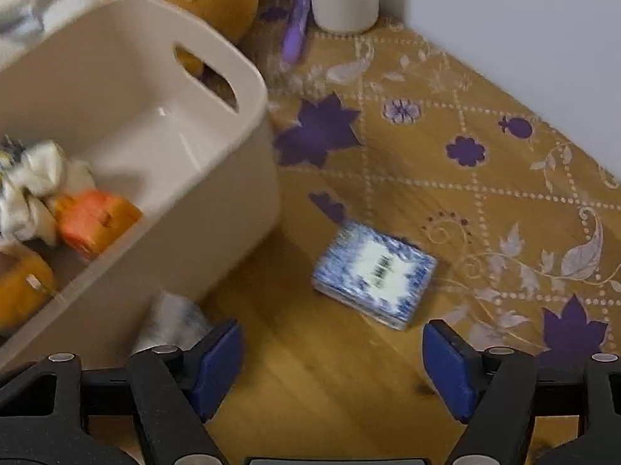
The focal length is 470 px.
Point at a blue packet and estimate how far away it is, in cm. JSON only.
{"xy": [374, 271], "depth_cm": 28.2}
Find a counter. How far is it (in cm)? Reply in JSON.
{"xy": [342, 385], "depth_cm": 27.0}
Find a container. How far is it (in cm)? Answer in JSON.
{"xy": [241, 82], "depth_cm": 25.9}
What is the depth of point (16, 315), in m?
0.243
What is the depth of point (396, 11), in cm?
43.2
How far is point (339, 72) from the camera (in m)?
0.401
